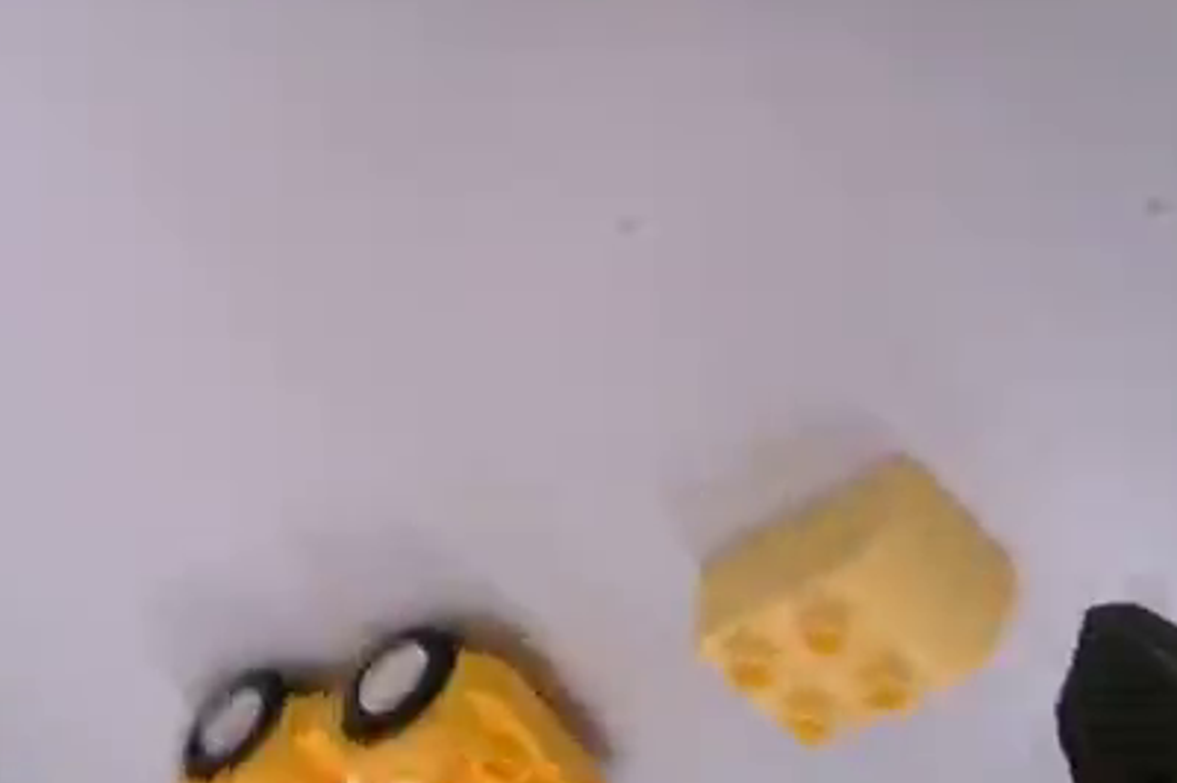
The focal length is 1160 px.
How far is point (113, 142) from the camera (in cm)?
20.6
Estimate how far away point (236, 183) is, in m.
0.20
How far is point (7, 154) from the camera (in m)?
0.21
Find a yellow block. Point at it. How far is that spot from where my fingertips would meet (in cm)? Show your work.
Where the fingertips would meet: pixel (523, 681), depth ≈ 9.5 cm
Yellow block: pixel (857, 601), depth ≈ 19.3 cm
Forward = object depth - fingertip depth = 19.3 - 9.5 = 9.8 cm
Right of the fingertips ≈ 5.7 cm
Down from the fingertips ≈ 2.3 cm
Straight-line distance = √(forward² + right² + down²) = √(9.8² + 5.7² + 2.3²) = 11.6 cm
